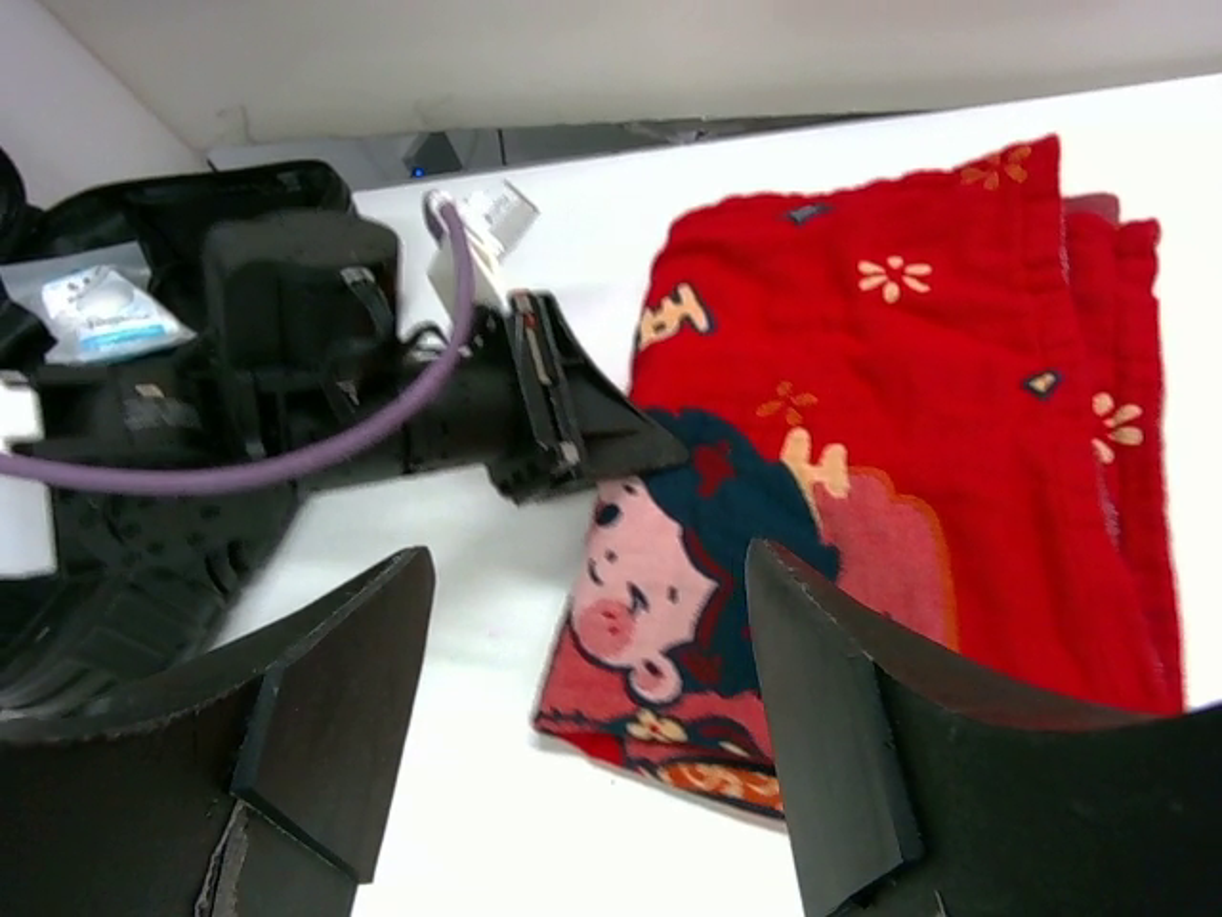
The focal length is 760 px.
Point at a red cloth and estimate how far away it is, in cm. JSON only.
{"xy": [905, 373], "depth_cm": 39.6}
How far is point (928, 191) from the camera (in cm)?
46.2
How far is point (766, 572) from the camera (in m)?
0.13
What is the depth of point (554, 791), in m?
0.36
